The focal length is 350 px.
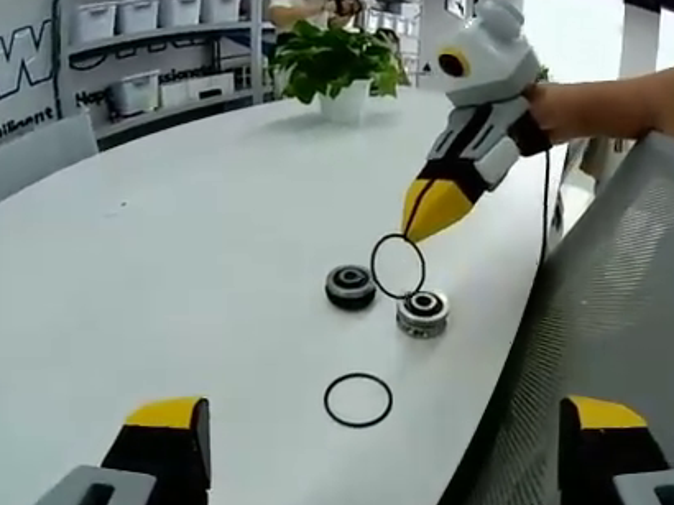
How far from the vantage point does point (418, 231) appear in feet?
0.749

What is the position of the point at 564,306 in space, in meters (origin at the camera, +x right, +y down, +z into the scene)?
(0.193, 0.049, 0.250)

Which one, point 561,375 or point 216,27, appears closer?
point 561,375

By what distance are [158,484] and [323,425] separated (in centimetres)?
15.3

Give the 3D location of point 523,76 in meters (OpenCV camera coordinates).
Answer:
(0.131, -0.130, 0.204)

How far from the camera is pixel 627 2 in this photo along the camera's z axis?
2.830 meters

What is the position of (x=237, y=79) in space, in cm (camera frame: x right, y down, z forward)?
(-94.6, -151.2, 276.5)

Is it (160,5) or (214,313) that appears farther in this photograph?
(160,5)

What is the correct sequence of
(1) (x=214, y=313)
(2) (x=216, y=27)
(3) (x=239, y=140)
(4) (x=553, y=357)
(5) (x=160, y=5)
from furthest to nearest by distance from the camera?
(2) (x=216, y=27), (5) (x=160, y=5), (3) (x=239, y=140), (1) (x=214, y=313), (4) (x=553, y=357)

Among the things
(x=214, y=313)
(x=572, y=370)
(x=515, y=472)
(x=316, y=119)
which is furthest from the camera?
(x=316, y=119)

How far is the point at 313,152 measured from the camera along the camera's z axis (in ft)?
2.303

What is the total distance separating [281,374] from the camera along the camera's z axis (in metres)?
0.238

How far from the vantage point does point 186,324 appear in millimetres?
285

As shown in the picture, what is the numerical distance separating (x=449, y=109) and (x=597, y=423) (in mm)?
1330

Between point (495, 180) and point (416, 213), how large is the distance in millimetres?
60

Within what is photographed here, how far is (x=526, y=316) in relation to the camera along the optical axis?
30.6 centimetres

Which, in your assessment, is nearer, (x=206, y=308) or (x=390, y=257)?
(x=206, y=308)

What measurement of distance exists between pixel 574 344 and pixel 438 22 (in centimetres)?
622.2

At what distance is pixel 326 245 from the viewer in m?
0.384

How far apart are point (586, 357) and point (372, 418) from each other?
0.149 meters

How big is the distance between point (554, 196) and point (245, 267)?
0.484 m

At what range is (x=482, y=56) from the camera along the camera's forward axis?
0.666 feet

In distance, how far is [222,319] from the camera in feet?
0.950
